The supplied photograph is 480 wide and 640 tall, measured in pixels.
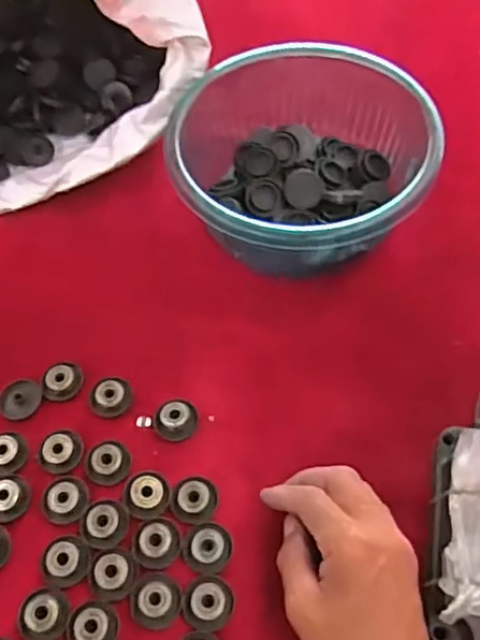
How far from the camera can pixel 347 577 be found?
0.334m

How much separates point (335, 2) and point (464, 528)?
0.622 m

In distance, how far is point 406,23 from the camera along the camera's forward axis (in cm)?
71.7

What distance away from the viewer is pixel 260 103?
0.577 metres

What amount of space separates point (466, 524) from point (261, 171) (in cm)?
33.1

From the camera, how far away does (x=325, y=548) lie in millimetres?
352

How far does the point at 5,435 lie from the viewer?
454 mm

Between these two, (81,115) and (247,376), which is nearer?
(247,376)

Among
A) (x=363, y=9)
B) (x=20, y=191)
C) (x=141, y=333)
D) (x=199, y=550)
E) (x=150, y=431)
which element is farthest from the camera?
(x=363, y=9)

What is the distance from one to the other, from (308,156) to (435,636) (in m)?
0.403

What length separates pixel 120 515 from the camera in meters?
0.418

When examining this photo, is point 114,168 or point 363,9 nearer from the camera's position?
point 114,168

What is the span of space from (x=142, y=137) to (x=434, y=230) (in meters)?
0.276

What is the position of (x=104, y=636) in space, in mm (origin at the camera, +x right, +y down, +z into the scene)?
(-84, 196, 378)

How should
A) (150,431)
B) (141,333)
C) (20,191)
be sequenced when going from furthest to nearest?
1. (20,191)
2. (141,333)
3. (150,431)

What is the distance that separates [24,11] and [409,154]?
15.57 inches

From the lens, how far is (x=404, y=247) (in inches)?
21.77

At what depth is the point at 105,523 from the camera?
1.357 ft

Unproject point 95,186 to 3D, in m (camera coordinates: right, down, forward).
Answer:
(-0.133, -0.122, 0.572)

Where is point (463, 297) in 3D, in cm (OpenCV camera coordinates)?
(18.3, -1.8, 51.5)

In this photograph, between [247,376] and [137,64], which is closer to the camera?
[247,376]

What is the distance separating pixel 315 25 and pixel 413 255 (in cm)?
33.3

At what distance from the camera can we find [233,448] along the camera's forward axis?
0.445m
